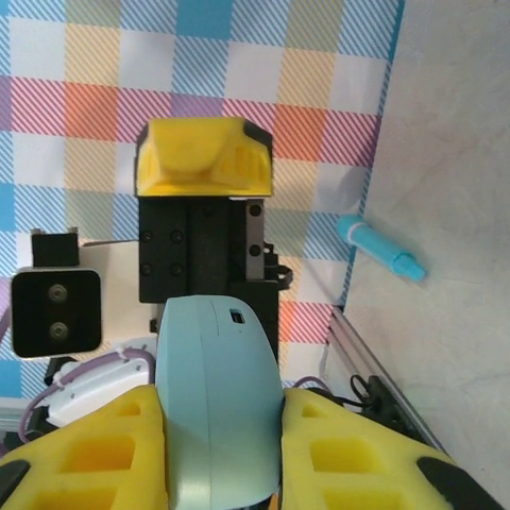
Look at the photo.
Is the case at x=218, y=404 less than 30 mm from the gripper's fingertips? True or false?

true

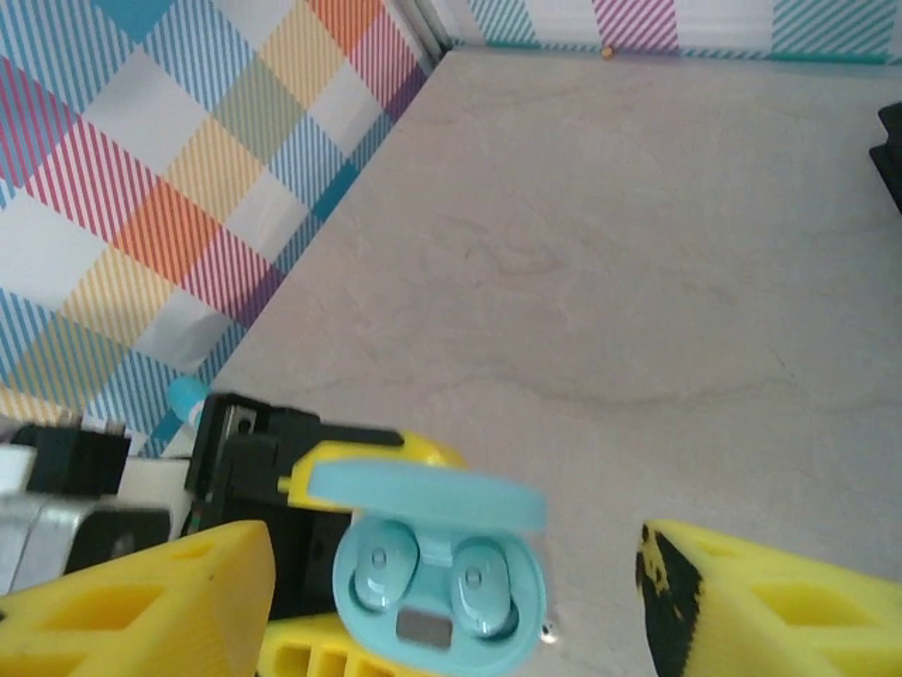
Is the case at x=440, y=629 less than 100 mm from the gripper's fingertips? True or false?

true

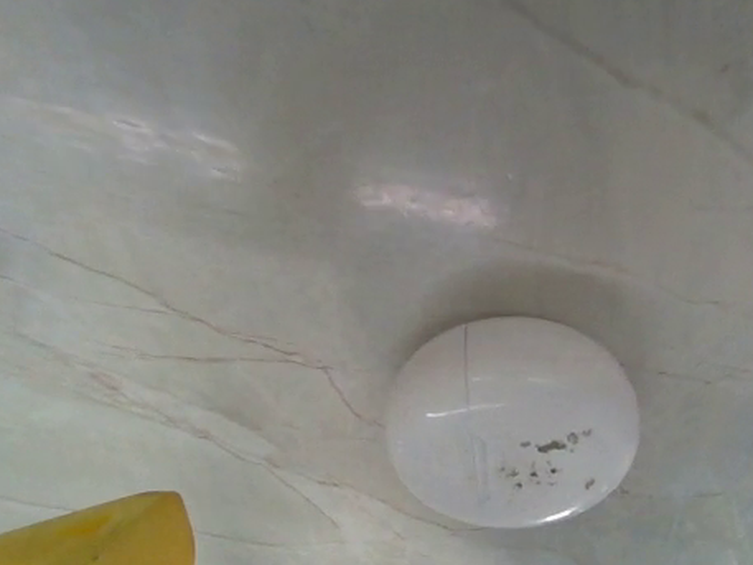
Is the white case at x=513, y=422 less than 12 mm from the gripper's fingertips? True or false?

false

